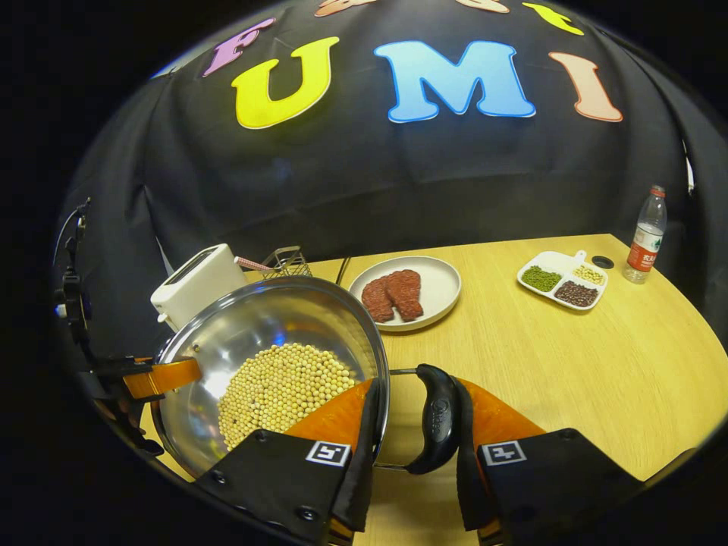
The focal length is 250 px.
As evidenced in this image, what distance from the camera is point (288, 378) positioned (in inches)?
8.37

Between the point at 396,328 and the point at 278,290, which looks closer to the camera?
the point at 278,290

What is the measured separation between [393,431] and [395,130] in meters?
0.626

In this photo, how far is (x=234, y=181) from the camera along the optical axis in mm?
588

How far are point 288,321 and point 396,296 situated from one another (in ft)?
0.702

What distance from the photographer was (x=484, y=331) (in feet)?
1.060

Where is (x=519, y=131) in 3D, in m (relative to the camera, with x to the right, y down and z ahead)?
(0.335, -0.387, 0.389)

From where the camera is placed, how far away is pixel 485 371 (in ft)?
0.857

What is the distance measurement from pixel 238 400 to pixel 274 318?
0.377 ft

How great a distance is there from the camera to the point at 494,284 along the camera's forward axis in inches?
16.03

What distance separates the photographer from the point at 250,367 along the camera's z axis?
0.236 meters

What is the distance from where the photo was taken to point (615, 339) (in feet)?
0.645

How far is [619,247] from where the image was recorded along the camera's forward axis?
35.5 cm

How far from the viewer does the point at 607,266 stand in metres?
0.325

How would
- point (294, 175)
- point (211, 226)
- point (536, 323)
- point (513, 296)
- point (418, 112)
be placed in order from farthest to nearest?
point (211, 226), point (294, 175), point (418, 112), point (513, 296), point (536, 323)

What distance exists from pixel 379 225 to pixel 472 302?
1.102 ft

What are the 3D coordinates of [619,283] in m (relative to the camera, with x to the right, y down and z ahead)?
(0.493, 0.019, 0.274)

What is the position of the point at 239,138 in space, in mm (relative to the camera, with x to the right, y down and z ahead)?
(-371, -411, 507)

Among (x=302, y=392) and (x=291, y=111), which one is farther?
(x=291, y=111)

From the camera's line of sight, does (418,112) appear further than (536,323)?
Yes

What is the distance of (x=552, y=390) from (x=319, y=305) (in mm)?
294

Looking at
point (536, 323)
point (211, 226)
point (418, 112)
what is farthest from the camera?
point (211, 226)

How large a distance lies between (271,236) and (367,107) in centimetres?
47.7
